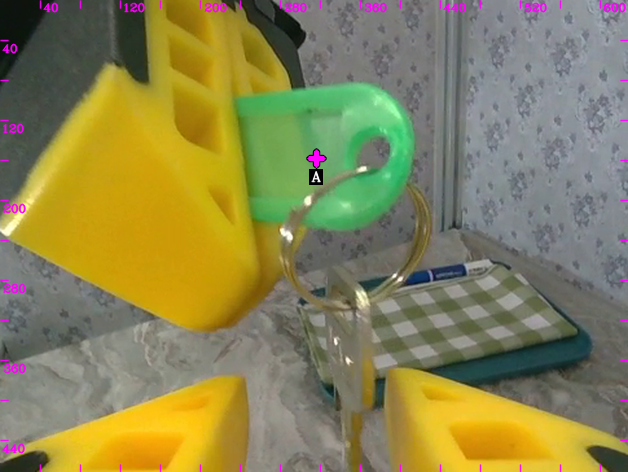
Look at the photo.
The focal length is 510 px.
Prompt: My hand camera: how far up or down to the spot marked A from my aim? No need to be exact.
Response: 45 mm up

